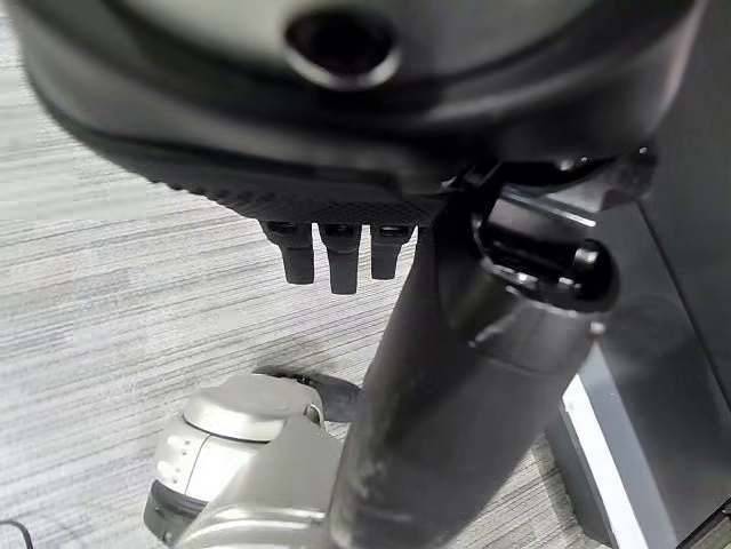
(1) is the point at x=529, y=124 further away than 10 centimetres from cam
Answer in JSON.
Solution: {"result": false}
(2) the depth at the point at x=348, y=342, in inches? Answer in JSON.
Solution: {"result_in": 22.5}
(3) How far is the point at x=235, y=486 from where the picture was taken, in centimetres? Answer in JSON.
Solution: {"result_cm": 16.4}
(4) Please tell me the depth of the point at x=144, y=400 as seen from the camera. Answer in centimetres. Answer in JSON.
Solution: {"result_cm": 47.3}
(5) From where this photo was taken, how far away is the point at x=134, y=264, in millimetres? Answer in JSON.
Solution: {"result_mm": 496}
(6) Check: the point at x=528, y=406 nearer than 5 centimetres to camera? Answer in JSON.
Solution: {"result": false}
